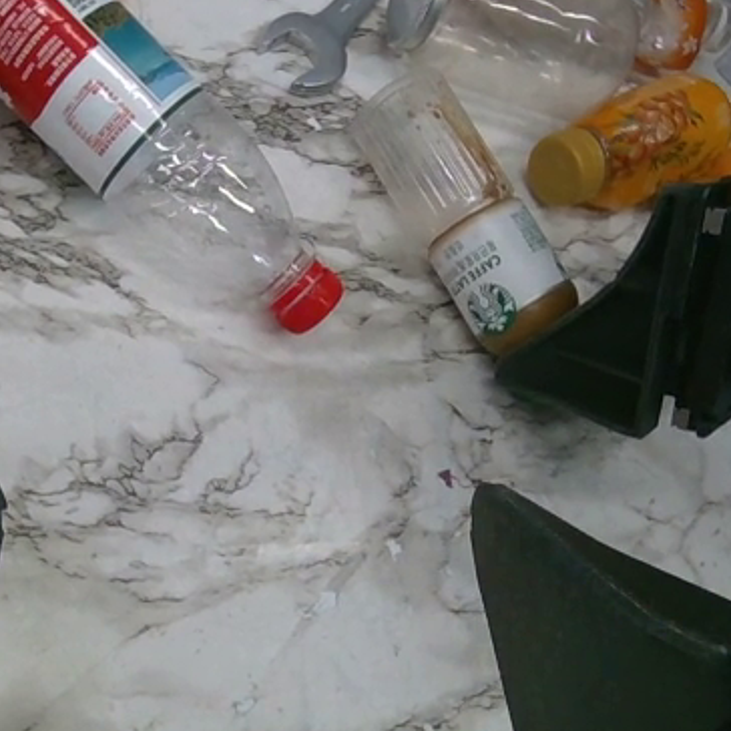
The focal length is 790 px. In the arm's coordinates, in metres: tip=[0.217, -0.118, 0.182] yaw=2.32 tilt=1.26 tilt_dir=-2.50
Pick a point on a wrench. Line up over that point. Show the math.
Wrench: pixel (326, 31)
Where the gripper would land: (101, 604)
Offset right in the image ~ 0.095 m
Offset up in the image ~ 0.309 m
Image right, in the arm's axes = (cos(yaw), sin(yaw)) = (cos(2.32), sin(2.32)) = (-0.681, 0.732)
Image up, in the arm's axes = (-sin(yaw), cos(yaw)) = (-0.732, -0.681)
Move = offset right * image right + offset up * image up = 0.095 * (-0.681, 0.732) + 0.309 * (-0.732, -0.681) = (-0.291, -0.141) m
New position = tip + move = (0.217, -0.118) + (-0.291, -0.141) = (-0.074, -0.259) m
Distance to move = sqrt((-0.291)**2 + (-0.141)**2) = 0.323 m
Lined up to begin with (within 0.02 m)? 0.323 >= 0.02, so no
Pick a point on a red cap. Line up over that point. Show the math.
Red cap: pixel (308, 302)
Where the gripper would land: (101, 604)
Offset right in the image ~ 0.073 m
Offset up in the image ~ 0.125 m
Image right, in the arm's axes = (cos(yaw), sin(yaw)) = (cos(2.32), sin(2.32)) = (-0.681, 0.732)
Image up, in the arm's axes = (-sin(yaw), cos(yaw)) = (-0.732, -0.681)
Move = offset right * image right + offset up * image up = 0.073 * (-0.681, 0.732) + 0.125 * (-0.732, -0.681) = (-0.141, -0.032) m
New position = tip + move = (0.217, -0.118) + (-0.141, -0.032) = (0.076, -0.150) m
Distance to move = sqrt((-0.141)**2 + (-0.032)**2) = 0.145 m
Lined up to begin with (within 0.02 m)? 0.145 >= 0.02, so no
